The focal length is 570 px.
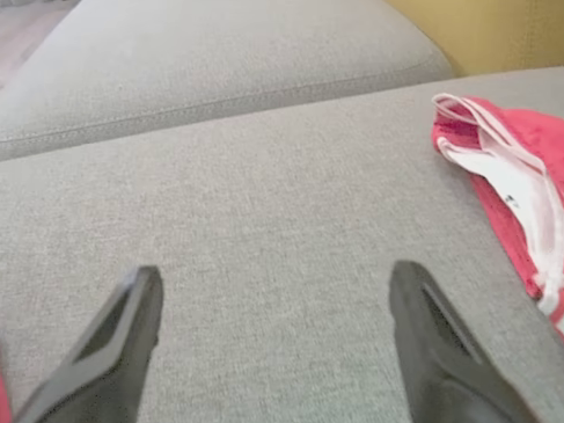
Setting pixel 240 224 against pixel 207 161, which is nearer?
pixel 240 224

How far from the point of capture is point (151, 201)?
319 mm

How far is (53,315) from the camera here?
243mm

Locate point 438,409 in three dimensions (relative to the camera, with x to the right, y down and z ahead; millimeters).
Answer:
(22, 28, 79)

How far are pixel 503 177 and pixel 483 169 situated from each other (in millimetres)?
13

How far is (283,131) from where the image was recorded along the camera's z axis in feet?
1.293

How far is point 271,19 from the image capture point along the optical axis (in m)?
0.727

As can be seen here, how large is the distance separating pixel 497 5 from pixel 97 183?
452 millimetres

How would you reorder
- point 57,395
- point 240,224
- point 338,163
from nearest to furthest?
point 57,395, point 240,224, point 338,163

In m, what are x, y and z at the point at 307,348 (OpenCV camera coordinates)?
(0.010, 0.051, 0.213)

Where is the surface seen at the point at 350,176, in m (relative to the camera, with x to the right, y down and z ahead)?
(0.038, -0.019, 0.318)

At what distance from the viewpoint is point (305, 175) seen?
323 mm

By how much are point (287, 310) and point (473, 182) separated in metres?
0.129

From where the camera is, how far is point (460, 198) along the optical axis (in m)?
0.287

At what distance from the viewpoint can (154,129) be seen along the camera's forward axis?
60.4cm

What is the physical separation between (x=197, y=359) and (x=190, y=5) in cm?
73.9

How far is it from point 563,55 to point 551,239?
426 mm

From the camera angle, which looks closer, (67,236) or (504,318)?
(504,318)

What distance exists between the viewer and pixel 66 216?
316 mm

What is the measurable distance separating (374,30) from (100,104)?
1.058ft

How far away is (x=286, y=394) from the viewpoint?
19.7 cm

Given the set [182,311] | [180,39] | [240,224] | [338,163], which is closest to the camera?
[182,311]

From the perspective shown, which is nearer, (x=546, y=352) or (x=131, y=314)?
(x=131, y=314)
